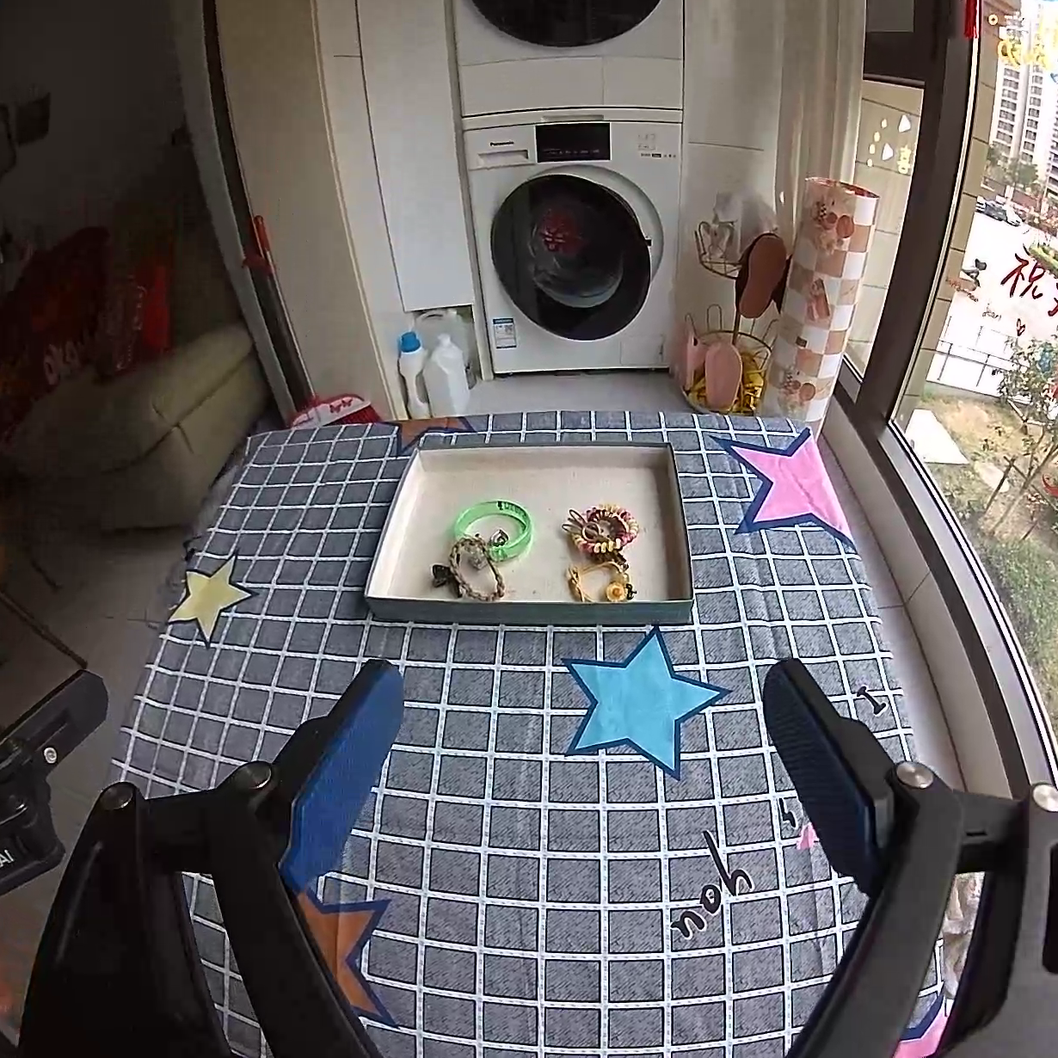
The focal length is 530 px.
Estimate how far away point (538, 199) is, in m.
1.196
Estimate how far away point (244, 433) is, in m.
1.381
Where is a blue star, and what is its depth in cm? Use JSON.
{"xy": [640, 698], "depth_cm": 41.1}
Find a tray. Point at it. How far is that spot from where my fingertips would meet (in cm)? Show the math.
Where the fingertips would meet: at (585, 672), depth: about 12.9 cm
Tray: at (550, 481), depth: about 58.1 cm
Forward = object depth - fingertip depth = 58.1 - 12.9 = 45.2 cm
Right of the fingertips: about -3.5 cm
Down from the fingertips: about -8.7 cm
Total distance = sqrt(forward^2 + right^2 + down^2) = sqrt(45.2^2 + (-3.5)^2 + (-8.7)^2) = 46.2 cm
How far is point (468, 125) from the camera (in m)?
1.083
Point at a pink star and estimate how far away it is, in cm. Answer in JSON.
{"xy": [793, 493], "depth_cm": 56.2}
